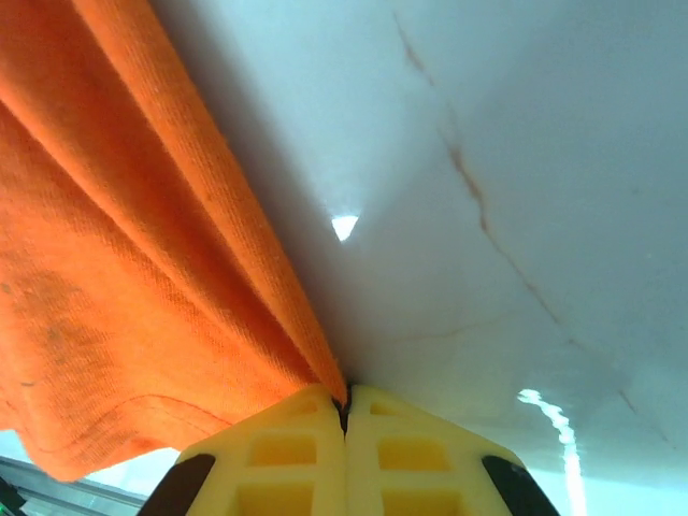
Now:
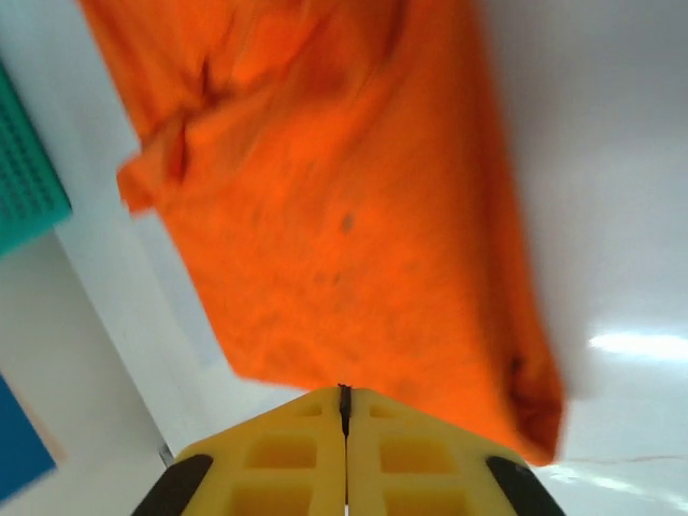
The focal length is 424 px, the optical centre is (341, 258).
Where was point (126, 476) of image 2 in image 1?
out of view
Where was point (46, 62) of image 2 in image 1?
out of view
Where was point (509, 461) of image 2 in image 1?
on the gripper
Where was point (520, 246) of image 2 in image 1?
out of view
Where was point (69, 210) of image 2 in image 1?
out of view
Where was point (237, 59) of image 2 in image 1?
out of view
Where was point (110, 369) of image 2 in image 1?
out of view
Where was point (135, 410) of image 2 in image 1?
out of view
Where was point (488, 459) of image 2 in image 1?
on the gripper
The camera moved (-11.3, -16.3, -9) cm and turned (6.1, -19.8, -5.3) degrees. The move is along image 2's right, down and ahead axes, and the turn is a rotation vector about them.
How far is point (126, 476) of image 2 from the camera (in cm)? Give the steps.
In image 1: out of view, so can't triangulate
Depth: about 68.0 cm
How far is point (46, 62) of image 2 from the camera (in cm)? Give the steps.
In image 1: out of view, so can't triangulate
Depth: about 34.6 cm
